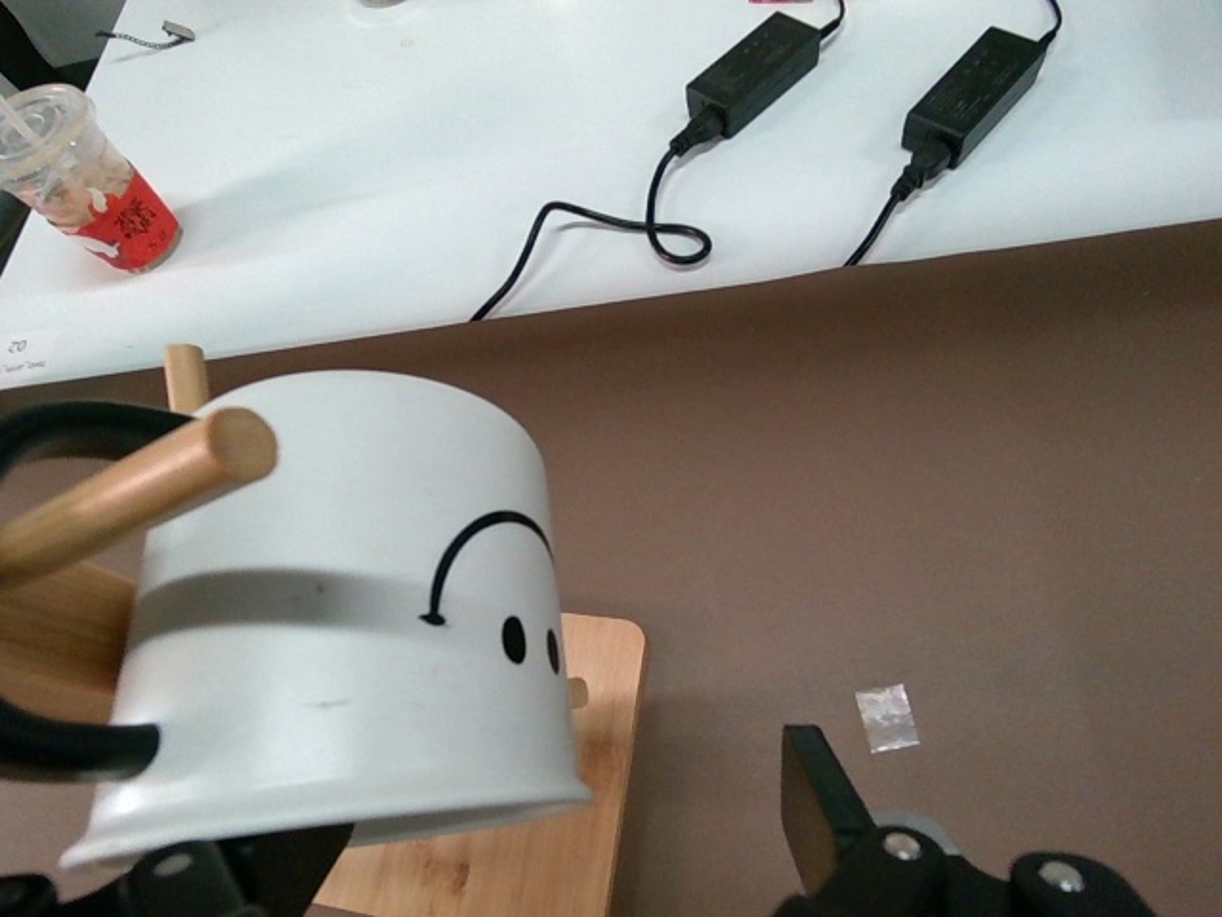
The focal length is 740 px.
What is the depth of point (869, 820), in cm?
11.7
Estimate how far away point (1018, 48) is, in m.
0.519
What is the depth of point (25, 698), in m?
0.131
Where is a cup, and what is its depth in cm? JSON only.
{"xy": [62, 167], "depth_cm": 54.3}
